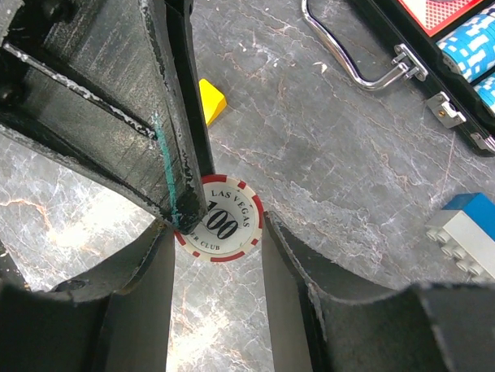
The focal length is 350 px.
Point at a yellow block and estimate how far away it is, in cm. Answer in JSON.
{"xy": [214, 102], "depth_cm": 29.3}
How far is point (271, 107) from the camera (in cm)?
31.0
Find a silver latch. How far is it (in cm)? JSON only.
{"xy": [444, 111], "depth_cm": 26.2}
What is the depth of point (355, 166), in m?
0.297
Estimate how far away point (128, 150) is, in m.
0.116
